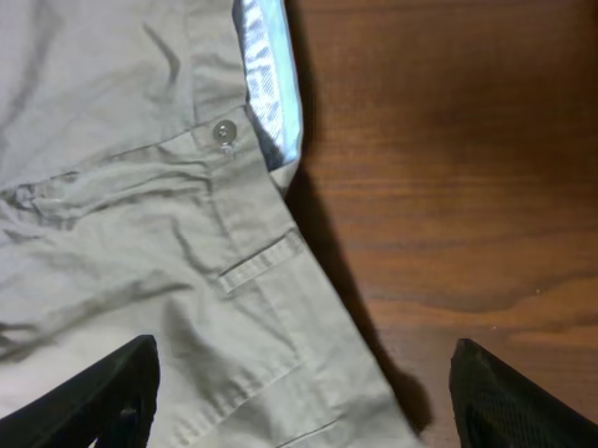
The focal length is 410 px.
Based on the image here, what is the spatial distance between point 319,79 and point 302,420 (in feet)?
0.677

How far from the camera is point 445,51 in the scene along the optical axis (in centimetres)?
23.3

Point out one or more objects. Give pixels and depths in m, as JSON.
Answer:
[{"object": "button", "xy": [226, 131], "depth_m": 0.260}]

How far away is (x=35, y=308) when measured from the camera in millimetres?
287

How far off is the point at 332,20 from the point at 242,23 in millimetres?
59

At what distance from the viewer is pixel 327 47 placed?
25.1cm

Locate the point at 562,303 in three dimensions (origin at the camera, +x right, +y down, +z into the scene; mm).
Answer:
(139, 42, 210)

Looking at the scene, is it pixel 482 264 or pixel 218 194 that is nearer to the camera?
pixel 482 264

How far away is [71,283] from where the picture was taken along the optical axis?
0.920ft

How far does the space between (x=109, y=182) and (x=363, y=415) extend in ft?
0.727

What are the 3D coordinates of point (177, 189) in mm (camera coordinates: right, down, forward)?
(-79, -22, 265)

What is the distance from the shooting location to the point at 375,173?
23.9cm

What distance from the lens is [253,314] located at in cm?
24.7

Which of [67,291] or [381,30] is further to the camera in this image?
[67,291]

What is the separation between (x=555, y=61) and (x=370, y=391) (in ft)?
0.686

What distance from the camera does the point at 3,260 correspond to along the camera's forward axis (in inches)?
11.61

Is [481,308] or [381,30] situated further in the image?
[381,30]

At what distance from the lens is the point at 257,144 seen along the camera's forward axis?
25.2cm
